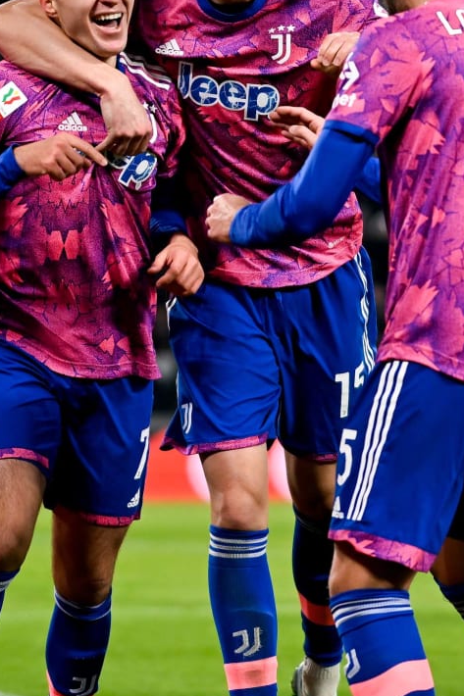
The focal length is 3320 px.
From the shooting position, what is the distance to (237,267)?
10.2 meters

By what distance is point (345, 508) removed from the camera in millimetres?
7553

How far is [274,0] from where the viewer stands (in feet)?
33.2

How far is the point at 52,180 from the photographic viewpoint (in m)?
9.34

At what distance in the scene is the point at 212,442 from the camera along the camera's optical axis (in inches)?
386

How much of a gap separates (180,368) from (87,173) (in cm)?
87

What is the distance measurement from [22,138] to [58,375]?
689mm

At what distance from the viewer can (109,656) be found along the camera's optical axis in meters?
16.5

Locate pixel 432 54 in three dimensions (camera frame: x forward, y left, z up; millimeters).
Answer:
(7509, -453, 664)

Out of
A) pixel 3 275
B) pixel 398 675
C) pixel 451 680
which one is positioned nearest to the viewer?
pixel 398 675

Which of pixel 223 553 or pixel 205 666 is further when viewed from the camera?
pixel 205 666

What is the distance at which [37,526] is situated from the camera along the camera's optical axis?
92.9 ft

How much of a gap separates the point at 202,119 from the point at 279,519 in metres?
18.7

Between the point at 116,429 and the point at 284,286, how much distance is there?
0.89 meters

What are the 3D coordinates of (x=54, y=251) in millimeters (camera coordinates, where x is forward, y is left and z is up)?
(9478, 507, 276)

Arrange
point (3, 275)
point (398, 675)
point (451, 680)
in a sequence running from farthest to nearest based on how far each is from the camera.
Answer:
point (451, 680), point (3, 275), point (398, 675)

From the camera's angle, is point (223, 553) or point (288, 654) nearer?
point (223, 553)

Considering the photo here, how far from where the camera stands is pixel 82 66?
31.2 feet

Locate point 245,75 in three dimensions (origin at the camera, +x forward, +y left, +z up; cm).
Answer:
(1010, -4, 83)

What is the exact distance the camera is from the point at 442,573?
8.40 meters

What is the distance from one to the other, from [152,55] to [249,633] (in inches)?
73.3

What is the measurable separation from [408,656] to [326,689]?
322cm
